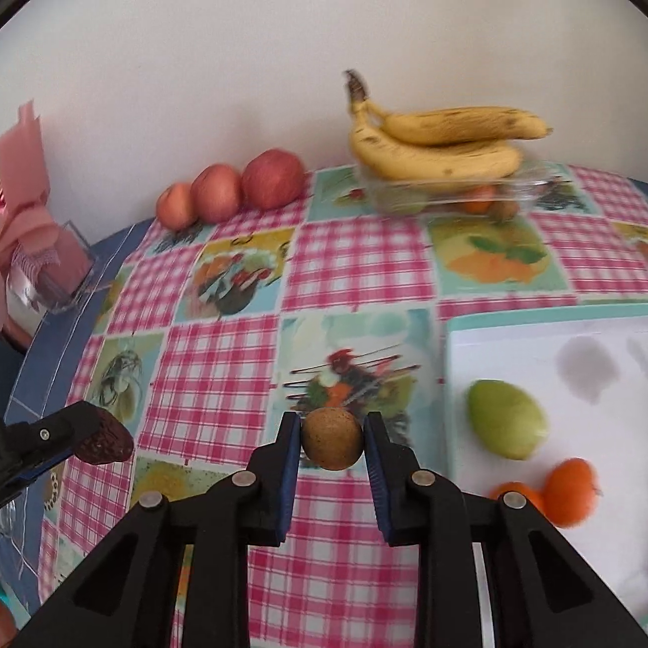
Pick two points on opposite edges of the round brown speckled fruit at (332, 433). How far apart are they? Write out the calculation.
True span: about 2.5 cm
Edge pixels: (332, 407), (332, 470)
Span in the image = 470 - 407 = 63 px
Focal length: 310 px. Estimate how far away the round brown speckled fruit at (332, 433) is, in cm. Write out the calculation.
Depth = focal length * true span / span in the image = 310 * 2.5 / 63 = 12.3 cm
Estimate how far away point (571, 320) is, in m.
0.163
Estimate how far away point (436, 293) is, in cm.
21.6
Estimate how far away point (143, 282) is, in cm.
32.8
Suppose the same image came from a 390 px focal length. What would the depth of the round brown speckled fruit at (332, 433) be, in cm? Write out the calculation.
Depth = focal length * true span / span in the image = 390 * 2.5 / 63 = 15.5 cm
